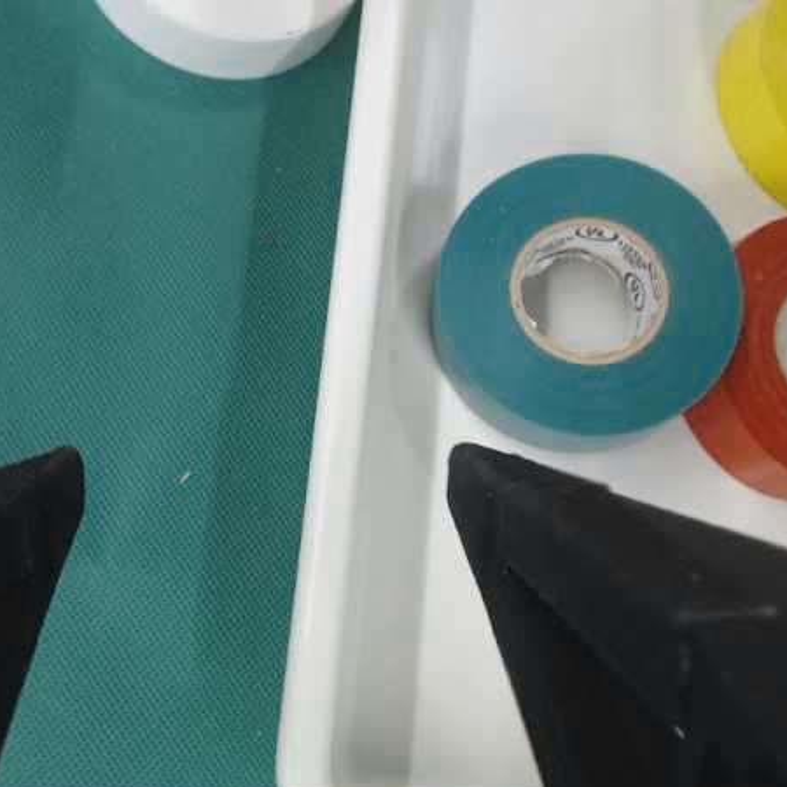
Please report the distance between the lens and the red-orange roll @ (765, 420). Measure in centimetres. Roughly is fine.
Close to 28 cm.

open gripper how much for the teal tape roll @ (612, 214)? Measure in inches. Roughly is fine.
3 in

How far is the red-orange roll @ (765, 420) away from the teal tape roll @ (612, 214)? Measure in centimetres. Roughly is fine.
Straight line: 6 cm.

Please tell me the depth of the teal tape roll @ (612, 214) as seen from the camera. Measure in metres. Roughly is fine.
It's about 0.27 m away.

